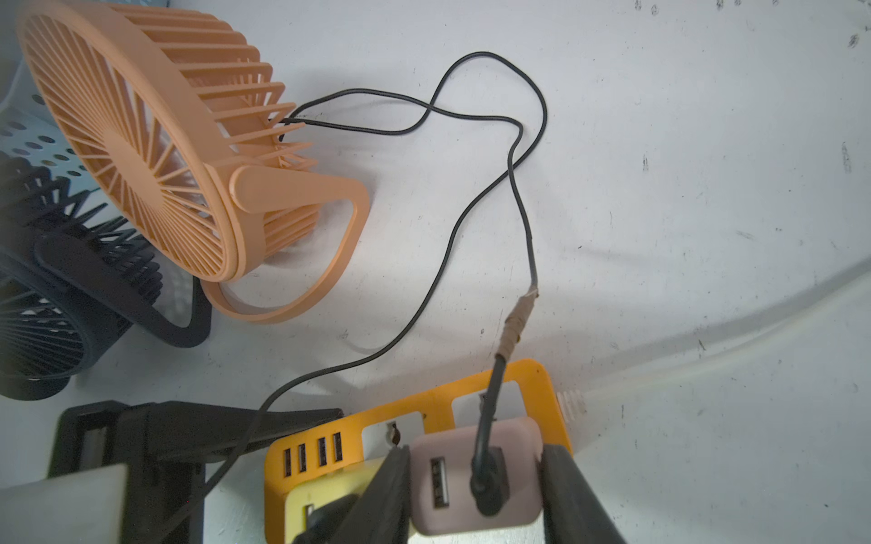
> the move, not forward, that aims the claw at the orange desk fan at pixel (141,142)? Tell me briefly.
Approximately 149 millimeters to the left and 79 millimeters up.
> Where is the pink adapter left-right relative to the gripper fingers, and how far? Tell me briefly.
About 13 millimeters to the right.
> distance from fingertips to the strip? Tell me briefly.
63 millimeters.
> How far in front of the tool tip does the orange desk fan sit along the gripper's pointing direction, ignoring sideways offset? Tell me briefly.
Approx. 89 millimeters.
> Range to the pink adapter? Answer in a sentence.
The camera is 81 millimeters from the pink adapter.
